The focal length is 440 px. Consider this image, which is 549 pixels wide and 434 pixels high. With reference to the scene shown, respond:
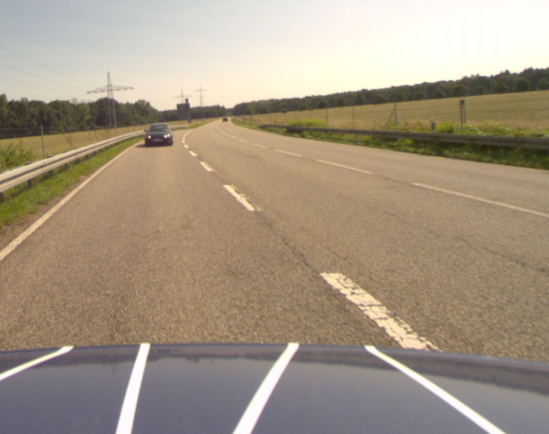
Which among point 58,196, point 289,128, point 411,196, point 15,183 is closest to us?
point 15,183

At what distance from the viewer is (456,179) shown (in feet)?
42.2

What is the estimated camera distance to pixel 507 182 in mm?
12314

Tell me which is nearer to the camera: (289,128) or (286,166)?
(286,166)

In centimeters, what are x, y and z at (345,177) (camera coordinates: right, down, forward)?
(175, -116, 1328)

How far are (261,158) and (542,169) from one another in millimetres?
8772

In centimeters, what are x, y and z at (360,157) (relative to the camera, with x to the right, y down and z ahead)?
(311, -241, 1889)

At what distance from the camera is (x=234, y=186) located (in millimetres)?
11202

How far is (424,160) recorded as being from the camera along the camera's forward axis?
17.8 m

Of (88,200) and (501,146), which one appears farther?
(501,146)

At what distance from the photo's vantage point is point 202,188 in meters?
10.6

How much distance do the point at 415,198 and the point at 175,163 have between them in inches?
356

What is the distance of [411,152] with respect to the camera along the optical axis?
19.4 meters

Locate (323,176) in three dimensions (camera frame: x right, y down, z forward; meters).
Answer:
(1.20, -1.18, 13.40)

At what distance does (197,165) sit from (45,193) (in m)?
7.11

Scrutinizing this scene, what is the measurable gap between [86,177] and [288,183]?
5785mm

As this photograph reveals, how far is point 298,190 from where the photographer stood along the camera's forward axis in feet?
35.5

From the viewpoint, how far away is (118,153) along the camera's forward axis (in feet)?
67.7

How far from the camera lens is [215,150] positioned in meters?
23.8

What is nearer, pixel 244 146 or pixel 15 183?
pixel 15 183

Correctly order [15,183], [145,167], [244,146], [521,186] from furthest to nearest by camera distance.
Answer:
[244,146], [145,167], [521,186], [15,183]

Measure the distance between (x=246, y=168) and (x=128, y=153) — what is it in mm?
9443

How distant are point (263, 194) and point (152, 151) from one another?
14240 mm
